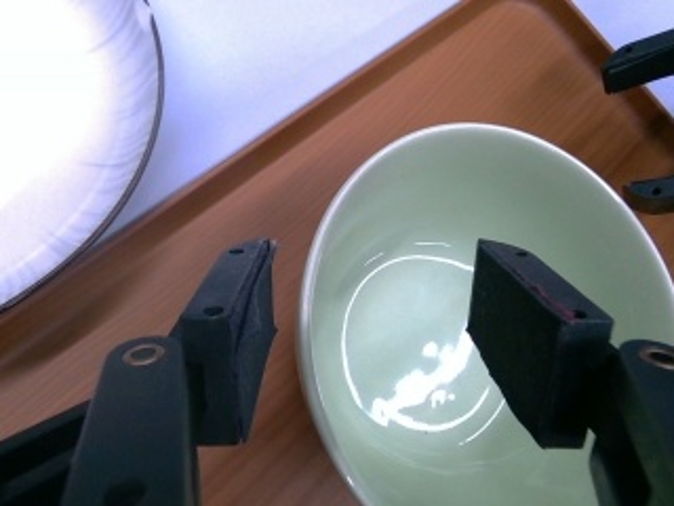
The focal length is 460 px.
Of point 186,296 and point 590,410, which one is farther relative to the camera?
point 186,296

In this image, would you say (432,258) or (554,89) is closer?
(432,258)

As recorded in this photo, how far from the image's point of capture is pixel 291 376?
16.6 cm

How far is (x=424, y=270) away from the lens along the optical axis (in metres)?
0.189

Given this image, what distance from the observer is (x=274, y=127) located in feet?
0.595

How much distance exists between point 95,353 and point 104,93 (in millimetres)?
92

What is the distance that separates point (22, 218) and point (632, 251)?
20.0 centimetres

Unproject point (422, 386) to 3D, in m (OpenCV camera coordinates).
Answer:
(0.033, 0.052, 0.178)

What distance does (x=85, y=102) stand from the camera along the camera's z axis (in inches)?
6.34

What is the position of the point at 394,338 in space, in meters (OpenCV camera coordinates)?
(0.023, 0.033, 0.180)

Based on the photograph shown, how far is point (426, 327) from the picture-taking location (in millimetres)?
185

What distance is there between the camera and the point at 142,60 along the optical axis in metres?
0.156

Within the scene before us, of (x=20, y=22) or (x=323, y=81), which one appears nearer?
(x=20, y=22)

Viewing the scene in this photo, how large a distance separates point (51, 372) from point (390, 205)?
125 millimetres

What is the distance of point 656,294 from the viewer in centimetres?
14.5

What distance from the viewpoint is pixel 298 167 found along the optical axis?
0.188m

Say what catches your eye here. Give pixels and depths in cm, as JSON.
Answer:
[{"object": "green bowl", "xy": [430, 211], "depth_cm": 17.0}, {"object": "wooden tray", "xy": [517, 72], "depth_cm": 23.6}]
